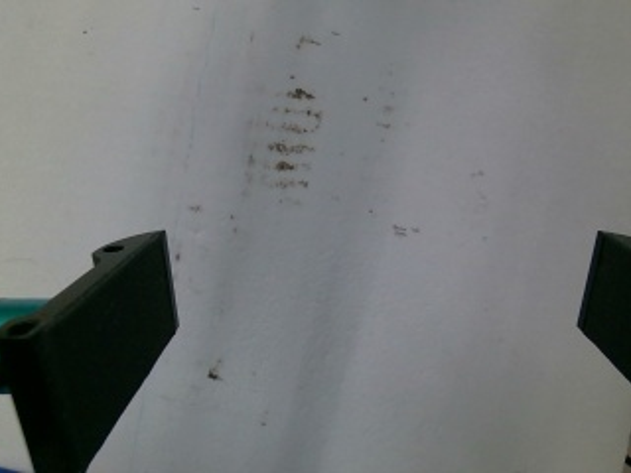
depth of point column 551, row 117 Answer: The depth is 10.0 inches.
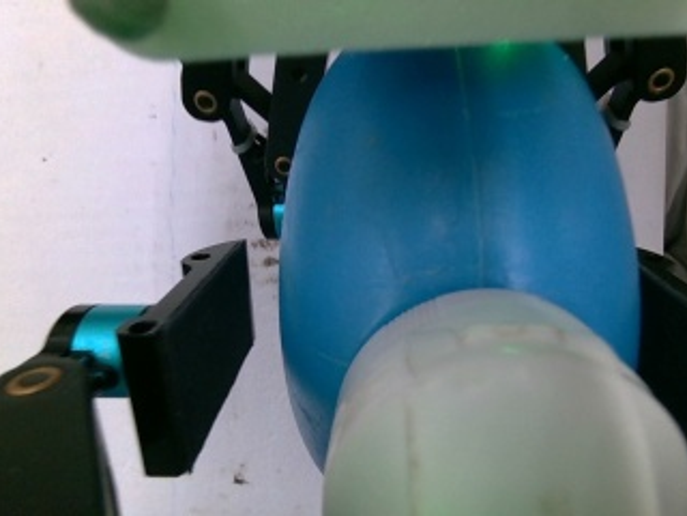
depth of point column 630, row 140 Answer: The depth is 10.7 inches.
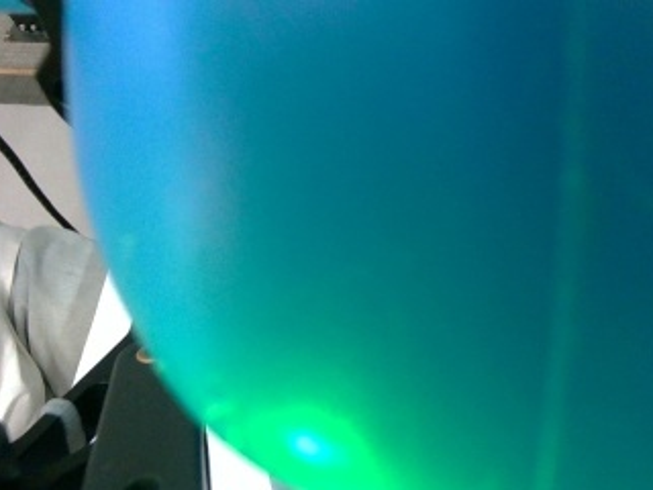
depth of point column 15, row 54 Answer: The depth is 56.7 inches.
